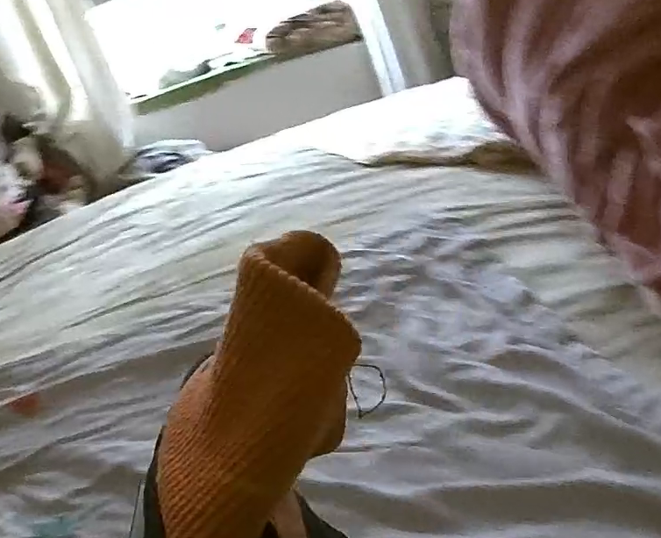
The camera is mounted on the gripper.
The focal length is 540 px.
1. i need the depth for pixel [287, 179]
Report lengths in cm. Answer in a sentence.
Pixel [287, 179] appears at a camera distance of 110.5 cm.
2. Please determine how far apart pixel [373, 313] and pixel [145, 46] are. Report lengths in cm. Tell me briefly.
Straight-line distance, pixel [373, 313] to pixel [145, 46]: 307.6 cm.
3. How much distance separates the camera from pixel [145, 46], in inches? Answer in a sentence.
In this image, the depth of pixel [145, 46] is roughly 118.1 in.
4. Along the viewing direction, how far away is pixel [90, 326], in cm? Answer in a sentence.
Pixel [90, 326] has a depth from the camera of 69.7 cm.
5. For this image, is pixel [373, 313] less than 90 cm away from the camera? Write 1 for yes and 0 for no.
1
